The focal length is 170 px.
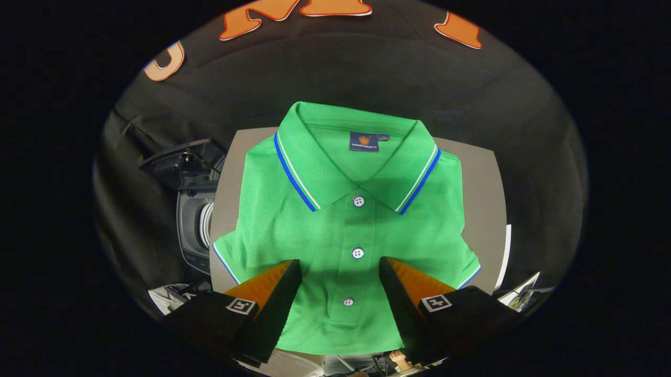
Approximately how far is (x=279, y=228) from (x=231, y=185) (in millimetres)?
89

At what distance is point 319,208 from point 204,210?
23.92 inches

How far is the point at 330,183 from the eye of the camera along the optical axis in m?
0.143

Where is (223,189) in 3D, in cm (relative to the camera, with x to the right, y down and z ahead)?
(-13.6, -0.2, 16.2)

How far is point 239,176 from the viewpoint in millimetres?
164

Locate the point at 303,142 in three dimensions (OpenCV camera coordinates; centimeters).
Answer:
(-3.5, -5.3, 15.0)

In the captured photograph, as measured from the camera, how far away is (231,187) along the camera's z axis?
0.161m

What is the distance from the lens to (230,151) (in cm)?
18.0

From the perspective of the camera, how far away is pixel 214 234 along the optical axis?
5.71 inches

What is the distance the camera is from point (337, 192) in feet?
0.463

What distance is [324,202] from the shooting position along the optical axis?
138 millimetres

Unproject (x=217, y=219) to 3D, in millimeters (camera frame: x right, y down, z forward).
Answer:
(-138, 36, 151)

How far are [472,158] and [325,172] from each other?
180mm

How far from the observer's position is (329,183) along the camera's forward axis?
0.143m

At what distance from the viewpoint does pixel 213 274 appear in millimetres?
130

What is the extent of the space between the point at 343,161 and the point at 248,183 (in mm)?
95

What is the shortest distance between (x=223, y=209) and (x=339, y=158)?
0.464 feet
